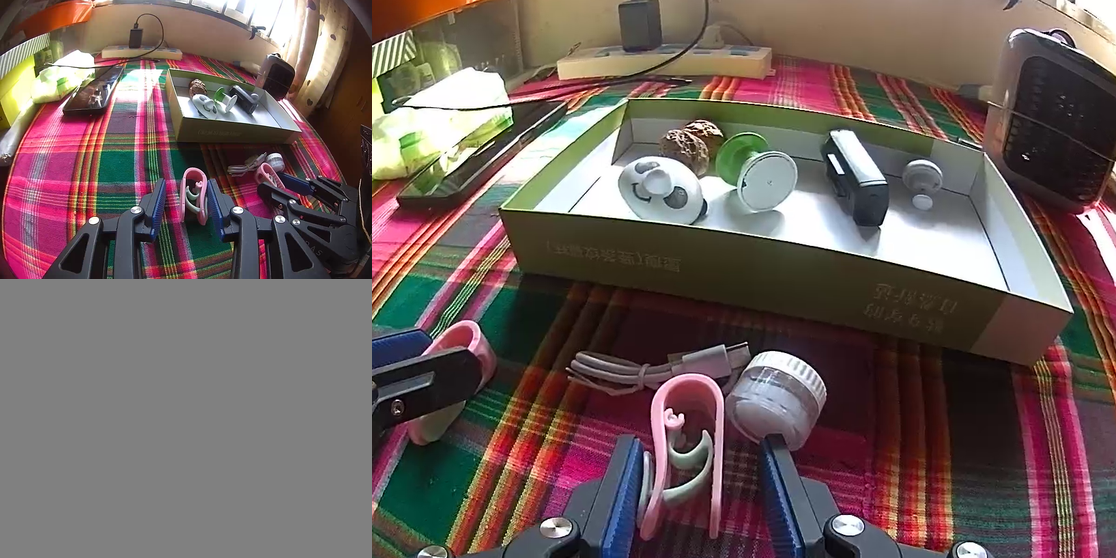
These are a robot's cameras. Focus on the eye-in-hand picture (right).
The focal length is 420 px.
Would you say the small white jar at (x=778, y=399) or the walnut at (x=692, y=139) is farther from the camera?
My answer is the walnut.
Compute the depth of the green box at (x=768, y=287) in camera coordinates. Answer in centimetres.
15.4 centimetres.
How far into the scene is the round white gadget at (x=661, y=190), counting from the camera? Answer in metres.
Around 0.191 metres.
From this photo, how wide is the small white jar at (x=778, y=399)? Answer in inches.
About 1.0 inches.
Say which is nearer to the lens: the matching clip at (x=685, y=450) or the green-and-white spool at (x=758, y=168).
the matching clip
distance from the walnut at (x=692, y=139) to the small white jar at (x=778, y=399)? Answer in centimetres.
They're about 16.4 centimetres apart.
